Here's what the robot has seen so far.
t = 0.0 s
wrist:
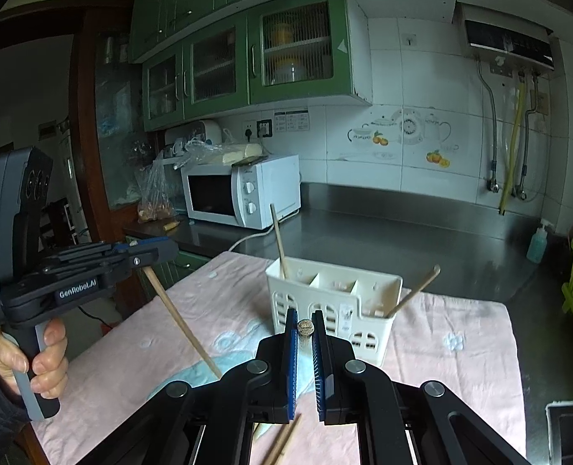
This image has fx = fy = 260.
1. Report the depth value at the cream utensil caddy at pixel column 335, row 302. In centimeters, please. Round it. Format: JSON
{"value_cm": 33}
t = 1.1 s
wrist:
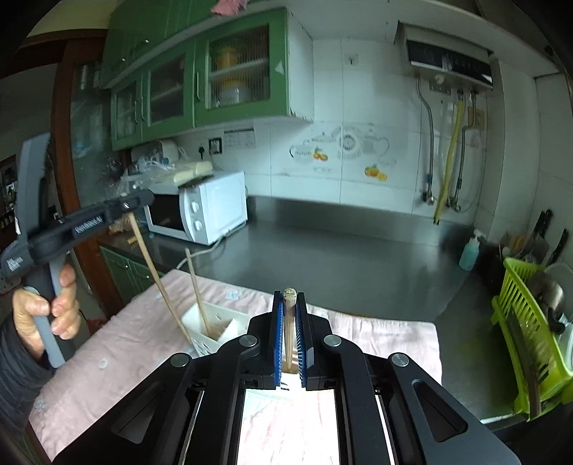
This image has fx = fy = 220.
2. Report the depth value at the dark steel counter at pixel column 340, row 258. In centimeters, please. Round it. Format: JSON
{"value_cm": 78}
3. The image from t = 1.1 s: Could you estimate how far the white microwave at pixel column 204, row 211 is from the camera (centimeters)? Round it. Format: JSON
{"value_cm": 78}
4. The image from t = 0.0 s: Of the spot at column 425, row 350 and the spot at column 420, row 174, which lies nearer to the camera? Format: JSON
{"value": "spot at column 425, row 350"}
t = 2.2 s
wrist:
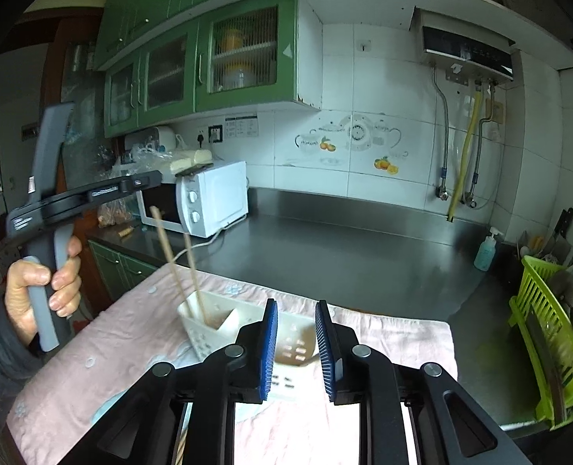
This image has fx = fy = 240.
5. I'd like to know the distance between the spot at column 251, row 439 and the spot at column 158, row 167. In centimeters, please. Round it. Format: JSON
{"value_cm": 97}
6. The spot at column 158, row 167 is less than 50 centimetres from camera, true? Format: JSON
{"value": false}
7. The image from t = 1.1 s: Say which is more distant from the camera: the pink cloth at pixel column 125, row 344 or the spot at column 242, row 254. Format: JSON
{"value": "spot at column 242, row 254"}
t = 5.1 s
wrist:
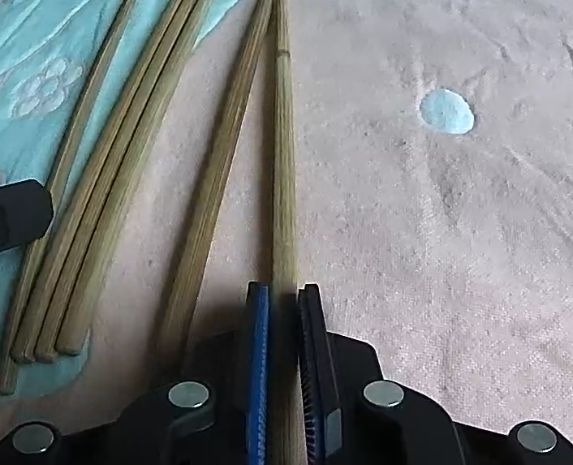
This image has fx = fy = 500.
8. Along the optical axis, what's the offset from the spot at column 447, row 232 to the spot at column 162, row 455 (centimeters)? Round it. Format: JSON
{"value_cm": -7}
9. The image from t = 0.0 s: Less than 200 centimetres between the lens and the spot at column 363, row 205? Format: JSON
{"value": true}
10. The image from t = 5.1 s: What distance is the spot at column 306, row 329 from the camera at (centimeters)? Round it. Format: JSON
{"value_cm": 10}
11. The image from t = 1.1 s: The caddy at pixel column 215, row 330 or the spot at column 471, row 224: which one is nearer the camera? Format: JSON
{"value": "caddy at pixel column 215, row 330"}
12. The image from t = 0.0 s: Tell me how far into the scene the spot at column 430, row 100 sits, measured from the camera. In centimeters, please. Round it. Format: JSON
{"value_cm": 79}
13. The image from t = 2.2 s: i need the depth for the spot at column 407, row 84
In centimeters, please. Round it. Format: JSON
{"value_cm": 70}
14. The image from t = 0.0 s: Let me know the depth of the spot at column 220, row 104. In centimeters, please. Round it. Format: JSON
{"value_cm": 89}
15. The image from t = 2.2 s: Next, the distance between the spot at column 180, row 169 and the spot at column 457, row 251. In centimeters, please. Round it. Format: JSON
{"value_cm": 118}
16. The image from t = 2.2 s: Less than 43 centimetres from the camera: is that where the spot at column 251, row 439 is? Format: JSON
{"value": true}
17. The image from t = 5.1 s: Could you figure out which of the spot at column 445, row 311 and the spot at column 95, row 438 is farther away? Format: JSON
{"value": "spot at column 445, row 311"}
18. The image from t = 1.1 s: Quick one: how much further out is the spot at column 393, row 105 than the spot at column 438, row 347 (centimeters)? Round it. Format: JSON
{"value_cm": 31}
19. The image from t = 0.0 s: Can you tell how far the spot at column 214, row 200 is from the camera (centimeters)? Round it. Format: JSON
{"value_cm": 103}
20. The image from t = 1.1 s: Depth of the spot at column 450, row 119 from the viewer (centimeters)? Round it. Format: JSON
{"value_cm": 60}
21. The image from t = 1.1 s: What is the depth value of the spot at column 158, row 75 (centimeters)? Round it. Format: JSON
{"value_cm": 65}
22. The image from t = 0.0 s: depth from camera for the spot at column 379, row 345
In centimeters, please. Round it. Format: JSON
{"value_cm": 33}
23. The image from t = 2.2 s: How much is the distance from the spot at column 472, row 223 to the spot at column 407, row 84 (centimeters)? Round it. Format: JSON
{"value_cm": 62}
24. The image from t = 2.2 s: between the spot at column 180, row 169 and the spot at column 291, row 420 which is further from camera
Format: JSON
{"value": "spot at column 180, row 169"}
